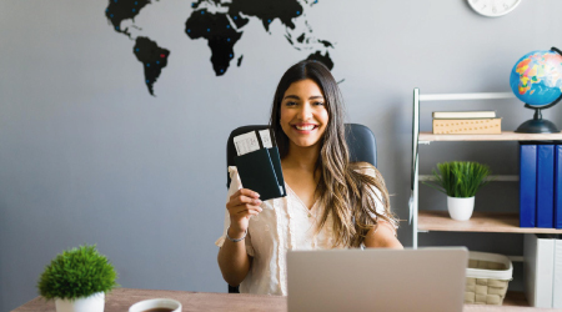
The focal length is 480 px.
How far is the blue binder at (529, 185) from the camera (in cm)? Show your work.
Edge pixels: (528, 144), (527, 227)
True size ≈ 33.3 cm
Size in the image = √((528 − 527)² + (227 − 144)²) = 83 px
Distance = focal length × true size ÷ size in the image = 480 × 33.3 ÷ 83 = 192.6 cm
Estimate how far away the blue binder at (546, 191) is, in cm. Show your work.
Edge pixels: (546, 144), (544, 227)
True size ≈ 33.1 cm
Size in the image = √((546 − 544)² + (227 − 144)²) = 83 px
Distance = focal length × true size ÷ size in the image = 480 × 33.1 ÷ 83 = 191.4 cm
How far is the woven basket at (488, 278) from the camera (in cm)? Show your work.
Edge pixels: (488, 252), (488, 304)
True size ≈ 21.4 cm
Size in the image = 304 − 252 = 52 px
Distance = focal length × true size ÷ size in the image = 480 × 21.4 ÷ 52 = 197.5 cm
